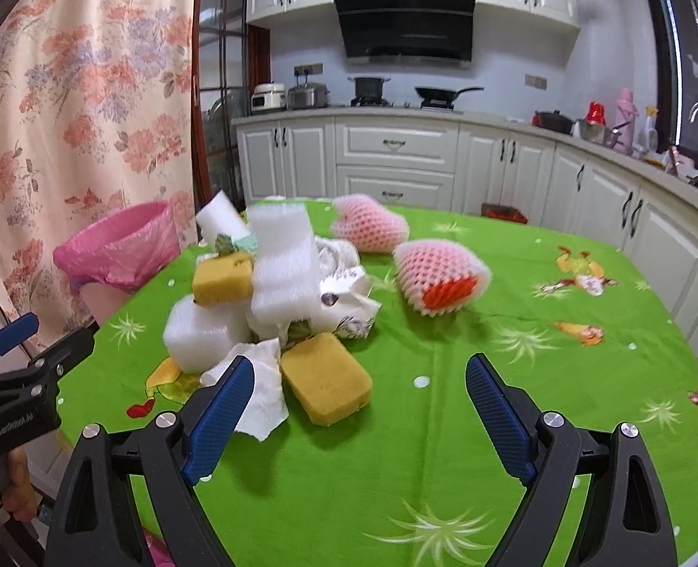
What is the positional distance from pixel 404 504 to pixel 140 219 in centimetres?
63.3

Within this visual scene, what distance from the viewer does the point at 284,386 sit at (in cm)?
22.9

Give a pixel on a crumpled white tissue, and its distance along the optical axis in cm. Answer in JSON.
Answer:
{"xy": [262, 396], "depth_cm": 18.3}

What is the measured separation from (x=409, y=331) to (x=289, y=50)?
8.453 feet

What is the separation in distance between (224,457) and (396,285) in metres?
0.25

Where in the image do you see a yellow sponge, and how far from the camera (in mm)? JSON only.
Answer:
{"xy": [326, 378], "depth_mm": 202}

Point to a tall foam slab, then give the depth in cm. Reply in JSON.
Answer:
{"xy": [284, 264], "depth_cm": 23.4}

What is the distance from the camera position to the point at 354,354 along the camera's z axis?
0.845ft

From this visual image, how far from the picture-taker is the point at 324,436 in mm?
193

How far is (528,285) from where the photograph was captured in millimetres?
330

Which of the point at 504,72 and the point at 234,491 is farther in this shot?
the point at 504,72

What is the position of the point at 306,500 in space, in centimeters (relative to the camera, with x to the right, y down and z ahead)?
(-2.9, 14.0, 15.2)

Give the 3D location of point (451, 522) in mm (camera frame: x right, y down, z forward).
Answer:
(62, 150, 131)

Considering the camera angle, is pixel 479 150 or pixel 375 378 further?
pixel 479 150

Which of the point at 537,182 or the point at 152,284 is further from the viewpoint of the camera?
the point at 537,182

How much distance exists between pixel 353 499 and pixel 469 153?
1.71m

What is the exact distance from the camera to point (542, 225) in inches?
58.15

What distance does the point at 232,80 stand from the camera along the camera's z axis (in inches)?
71.29

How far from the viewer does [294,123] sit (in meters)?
1.67

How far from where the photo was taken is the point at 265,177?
76.83 inches
